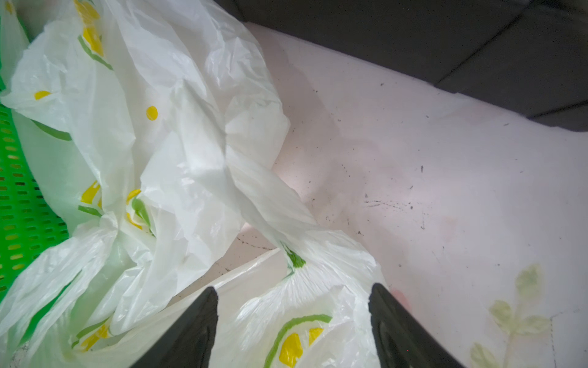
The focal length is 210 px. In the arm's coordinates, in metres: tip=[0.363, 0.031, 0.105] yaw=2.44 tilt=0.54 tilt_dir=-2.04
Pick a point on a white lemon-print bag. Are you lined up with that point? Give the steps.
White lemon-print bag: at (152, 124)
Where the gripper would land: (305, 247)
Offset right in the picture ≈ -0.118 m
Offset up in the picture ≈ 0.093 m
Picture right, in the arm's axes = (cos(yaw), sin(yaw)) = (cos(2.44), sin(2.44)) = (-0.764, 0.645)
Picture up, in the arm's axes = (-sin(yaw), cos(yaw)) = (-0.645, -0.764)
Move = offset right × picture right + offset up × picture up = -0.118 × (-0.764, 0.645) + 0.093 × (-0.645, -0.764) = (0.030, -0.147) m
Target = tip + move = (0.363, 0.031) + (0.030, -0.147) = (0.393, -0.116) m
Distance to move = √(0.030² + (-0.147)²) = 0.150 m
Lined up (within 0.02 m)? 0.150 ≥ 0.02, so no
